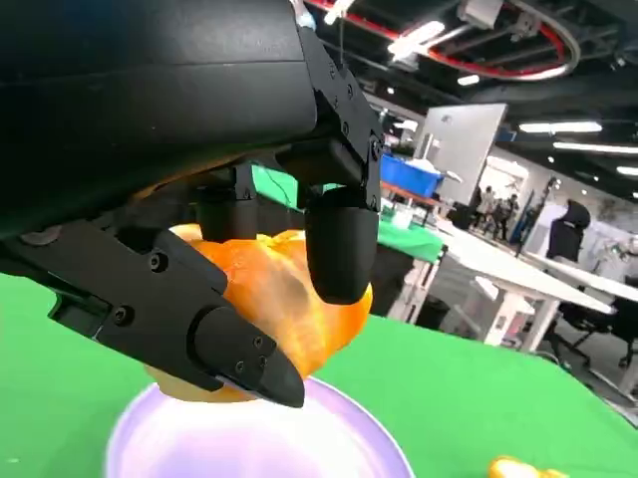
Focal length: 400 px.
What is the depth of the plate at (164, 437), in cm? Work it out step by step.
True size ≈ 19.0 cm
Edges: (116, 428), (383, 428)
Apparent size = 383 - 116 = 267 px
Depth = focal length × true size / apparent size = 400 × 19.0 / 267 = 28.5 cm
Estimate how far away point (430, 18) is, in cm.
523.7
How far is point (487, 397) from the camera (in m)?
0.474
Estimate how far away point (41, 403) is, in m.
0.260
